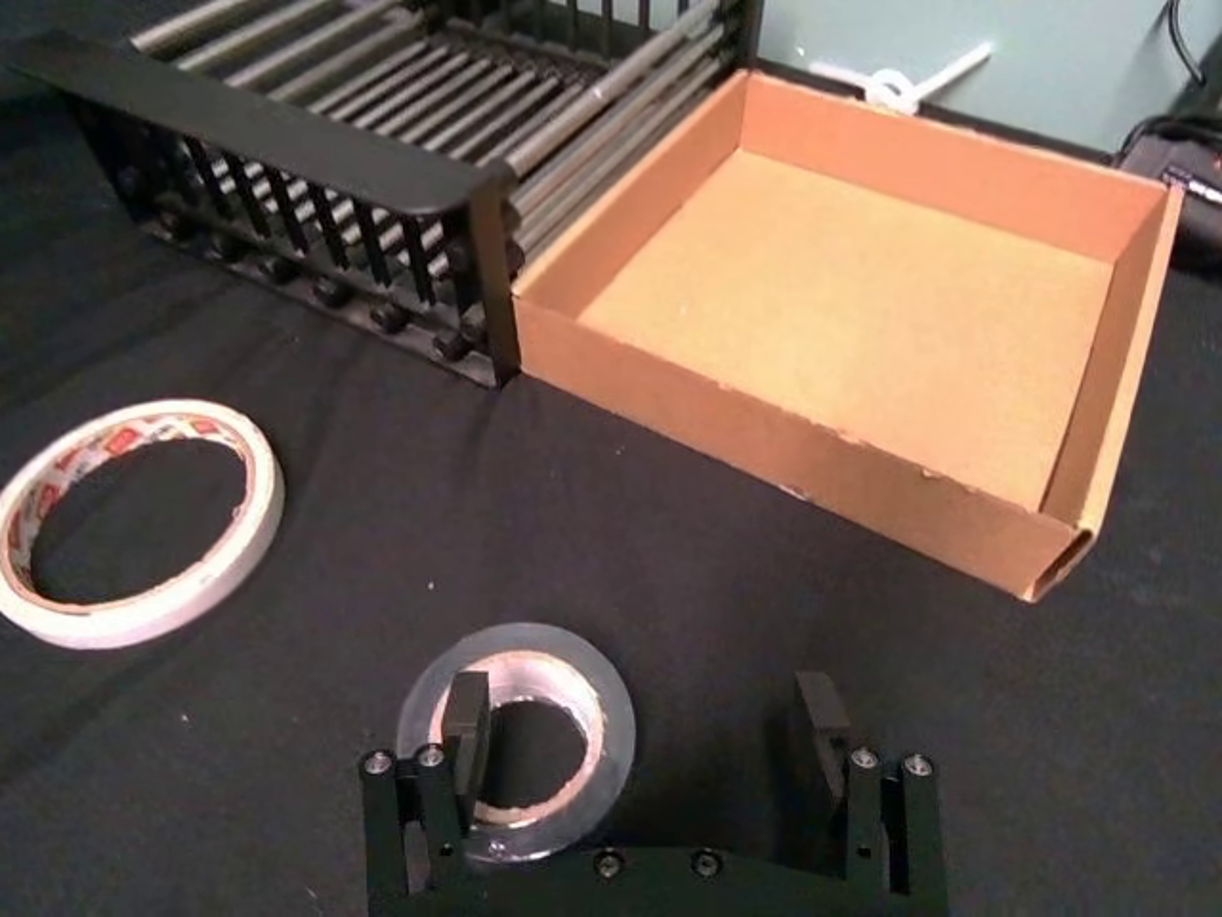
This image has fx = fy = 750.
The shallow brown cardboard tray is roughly 7.9 inches across.
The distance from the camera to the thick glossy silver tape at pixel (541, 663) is 8.4 inches.
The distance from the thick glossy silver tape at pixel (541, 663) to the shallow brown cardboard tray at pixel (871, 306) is 8.2 inches.
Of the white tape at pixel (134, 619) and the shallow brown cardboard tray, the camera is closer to the white tape.
